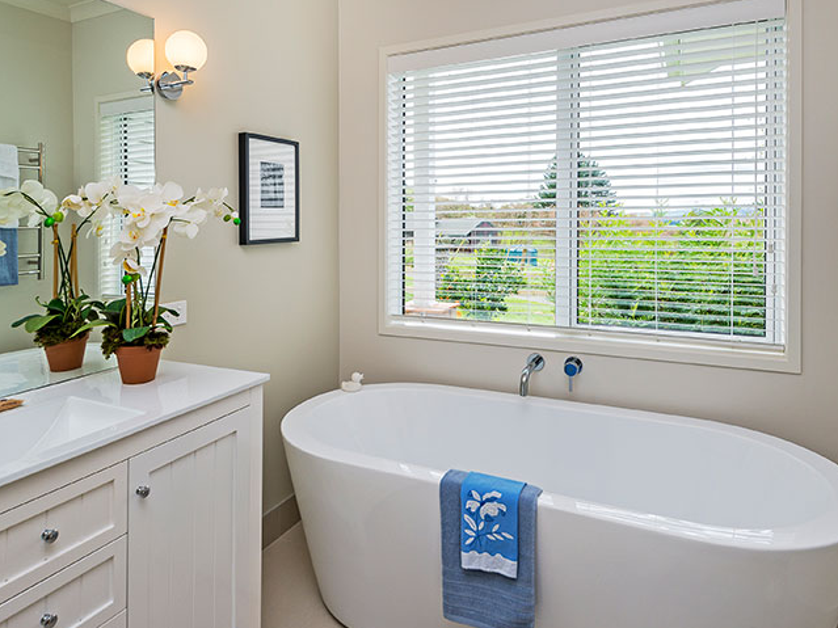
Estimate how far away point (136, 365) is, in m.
1.810
